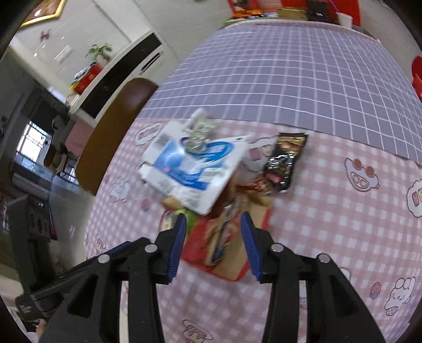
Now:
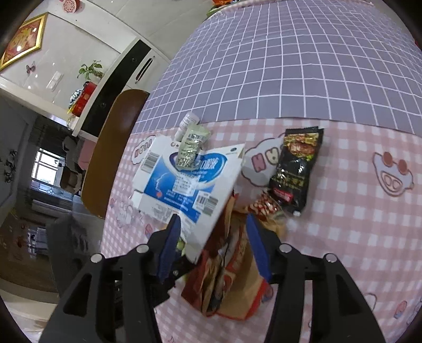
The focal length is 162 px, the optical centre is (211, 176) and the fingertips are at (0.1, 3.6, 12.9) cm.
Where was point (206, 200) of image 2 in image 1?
[212, 173]
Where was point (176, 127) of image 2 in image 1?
[185, 118]
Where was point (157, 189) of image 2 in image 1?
[165, 164]
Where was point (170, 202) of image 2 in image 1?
[175, 177]
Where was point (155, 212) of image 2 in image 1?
[160, 184]
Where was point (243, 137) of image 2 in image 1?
[245, 133]
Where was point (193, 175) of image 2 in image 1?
[199, 158]
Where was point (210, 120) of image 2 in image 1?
[217, 117]
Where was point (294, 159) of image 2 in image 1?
[283, 154]
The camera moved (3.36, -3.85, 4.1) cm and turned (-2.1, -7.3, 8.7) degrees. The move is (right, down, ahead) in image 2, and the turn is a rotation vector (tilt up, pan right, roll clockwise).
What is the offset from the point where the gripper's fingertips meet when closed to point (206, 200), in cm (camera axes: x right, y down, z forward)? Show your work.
Match in image 1: (212, 173)
Lens distortion: small
With the camera's turn undone = (212, 173) rotated by (2.1, 7.3, -8.7) degrees = (232, 165)
Parallax in y = 165 - 200 = -35 px
Pixels from centre = 165 - 176 = -11 px
Depth = (focal length * move down - pixels from centre * move ahead) / parallax = (162 * (-3.85) - (-11) * 4.1) / (-35) = (-623.7 - (-45.1)) / (-35) = -578.6 / (-35) = 16.5 cm
Right of the camera = (x - centre x) * depth / focal length = (206 - 211) * 16.5 / 162 = -0.5 cm
Down from the camera = (y - centre y) * depth / focal length = (200 - 176) * 16.5 / 162 = 2.4 cm
Offset = (right, down, depth) - fingertips = (-0.5, 2.4, 16.5) - (0.1, 3.6, 12.9) = (-0.6, -1.2, 3.6) cm
Between the fingers? no
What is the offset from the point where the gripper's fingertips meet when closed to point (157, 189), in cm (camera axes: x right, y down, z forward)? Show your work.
Match in image 1: (165, 164)
Lens distortion: small
With the camera's turn undone = (165, 164) rotated by (2.1, 7.3, -8.7) degrees = (185, 164)
Parallax in x = 185 - 157 = 28 px
Pixels from centre = 185 - 211 = -26 px
Depth = (focal length * move right - pixels from centre * move ahead) / parallax = (162 * 3.36 - (-26) * 4.1) / 28 = (544.32 - (-106.6)) / 28 = 650.92 / 28 = 23.2 cm
Right of the camera ≈ -8.1 cm
Down from the camera ≈ 1.9 cm
Offset = (right, down, depth) - fingertips = (-8.1, 1.9, 23.2) - (0.1, 3.6, 12.9) = (-8.2, -1.7, 10.3) cm
Between the fingers? no
